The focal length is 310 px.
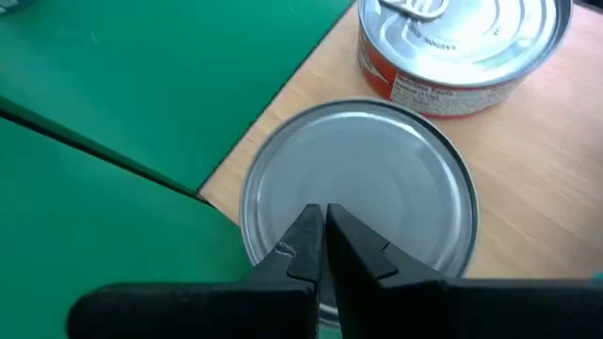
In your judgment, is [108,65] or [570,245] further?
[108,65]

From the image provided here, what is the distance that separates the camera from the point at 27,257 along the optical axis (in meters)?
0.208

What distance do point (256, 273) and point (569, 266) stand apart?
137 mm

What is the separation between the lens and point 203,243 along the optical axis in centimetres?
19.5

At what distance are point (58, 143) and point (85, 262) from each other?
97 mm

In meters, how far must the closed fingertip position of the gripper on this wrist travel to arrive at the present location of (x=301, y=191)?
0.016

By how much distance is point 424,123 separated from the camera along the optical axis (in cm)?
11.7

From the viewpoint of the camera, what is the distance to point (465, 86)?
12.1 centimetres

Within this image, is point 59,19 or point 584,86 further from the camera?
point 59,19

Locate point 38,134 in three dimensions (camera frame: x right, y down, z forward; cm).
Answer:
(-20.6, -2.6, 23.8)

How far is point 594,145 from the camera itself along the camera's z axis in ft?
0.450

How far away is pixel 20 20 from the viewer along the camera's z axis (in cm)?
27.9

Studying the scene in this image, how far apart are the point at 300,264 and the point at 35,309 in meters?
0.228

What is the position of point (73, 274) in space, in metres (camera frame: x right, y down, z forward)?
(-0.149, 0.071, 0.200)

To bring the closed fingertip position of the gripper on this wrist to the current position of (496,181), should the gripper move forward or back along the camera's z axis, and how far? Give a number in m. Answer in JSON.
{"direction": "forward", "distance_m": 0.029}

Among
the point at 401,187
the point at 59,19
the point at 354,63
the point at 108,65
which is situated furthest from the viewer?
the point at 59,19

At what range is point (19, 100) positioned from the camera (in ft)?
0.825

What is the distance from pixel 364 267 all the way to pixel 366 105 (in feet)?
0.244

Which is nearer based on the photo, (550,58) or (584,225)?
(584,225)

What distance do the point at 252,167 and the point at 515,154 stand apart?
4.75 inches

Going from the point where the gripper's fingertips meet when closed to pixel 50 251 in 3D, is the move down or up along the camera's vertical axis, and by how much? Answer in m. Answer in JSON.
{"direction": "down", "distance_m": 0.039}

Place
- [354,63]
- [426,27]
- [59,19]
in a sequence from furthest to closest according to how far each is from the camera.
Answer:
1. [59,19]
2. [354,63]
3. [426,27]

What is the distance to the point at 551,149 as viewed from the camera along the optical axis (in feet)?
0.457

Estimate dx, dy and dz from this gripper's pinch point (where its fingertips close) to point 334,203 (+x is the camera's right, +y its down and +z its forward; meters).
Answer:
(0.001, -0.006, -0.002)

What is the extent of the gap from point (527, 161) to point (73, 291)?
271 mm

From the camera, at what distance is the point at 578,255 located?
126mm

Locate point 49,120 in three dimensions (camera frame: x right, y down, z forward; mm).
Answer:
(-199, -37, 241)
